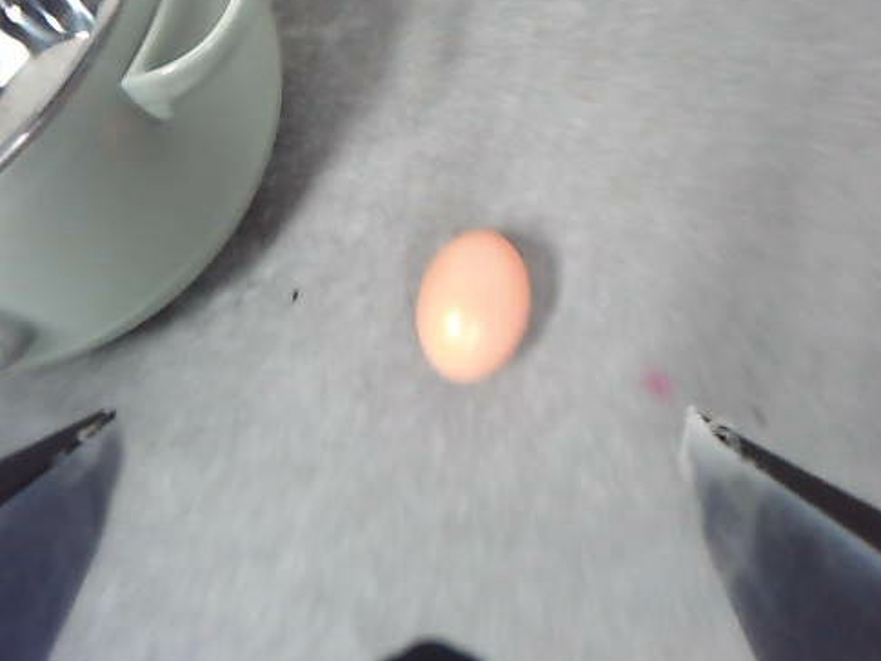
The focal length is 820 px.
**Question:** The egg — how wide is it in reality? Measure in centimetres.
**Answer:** 4.4 cm

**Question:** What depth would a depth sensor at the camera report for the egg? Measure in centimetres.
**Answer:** 30.3 cm

